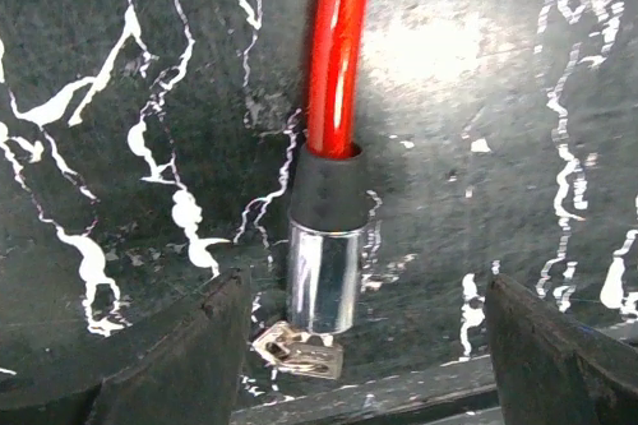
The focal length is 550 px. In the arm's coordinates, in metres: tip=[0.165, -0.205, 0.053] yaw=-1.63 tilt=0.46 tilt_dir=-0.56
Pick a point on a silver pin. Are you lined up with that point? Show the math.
Silver pin: at (327, 277)
Spot straight below the gripper: (349, 245)
Error right in the picture ≈ -0.007 m
Error up in the picture ≈ -0.011 m
Picture right, in the arm's axes = (cos(yaw), sin(yaw)) = (cos(-1.63), sin(-1.63)) = (-0.059, -0.998)
Picture up, in the arm's axes = (-sin(yaw), cos(yaw)) = (0.998, -0.059)
Move = error right * picture right + error up * picture up = -0.007 * (-0.059, -0.998) + (-0.011) * (0.998, -0.059) = (-0.011, 0.008) m
Goal = tip + move = (0.165, -0.205) + (-0.011, 0.008) = (0.154, -0.197) m
Length of the move = sqrt((-0.011)^2 + 0.008^2) = 0.014 m
Lined up (within 0.02 m)? 0.014 < 0.02, so yes
